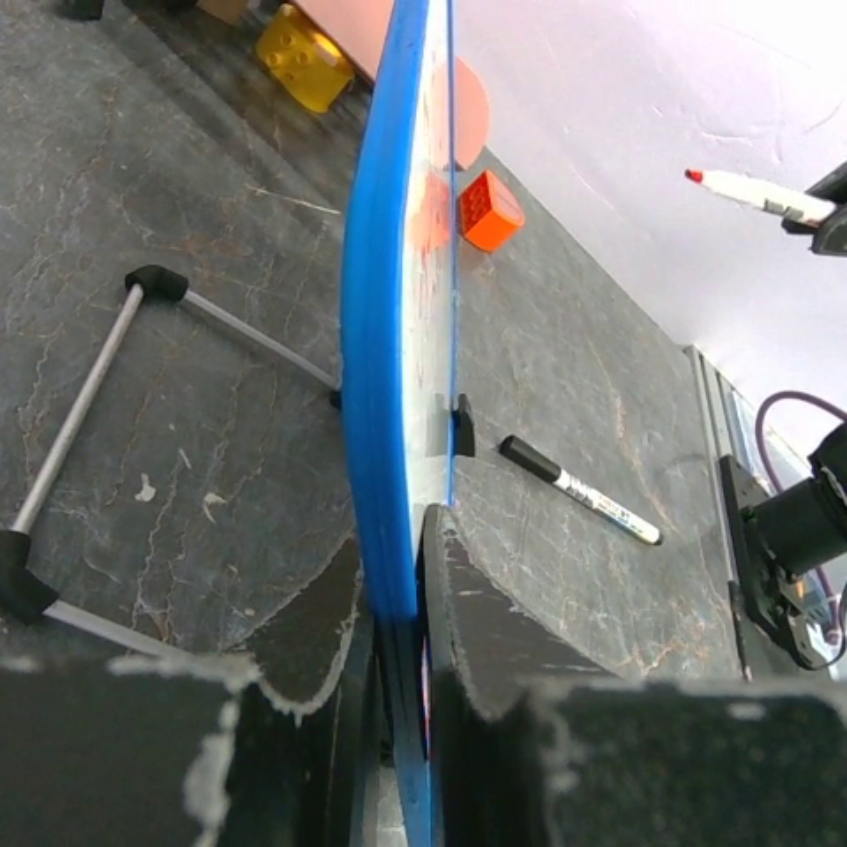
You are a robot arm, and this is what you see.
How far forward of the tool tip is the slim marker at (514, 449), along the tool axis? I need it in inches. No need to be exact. 7
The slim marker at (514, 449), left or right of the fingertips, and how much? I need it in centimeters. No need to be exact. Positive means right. +6
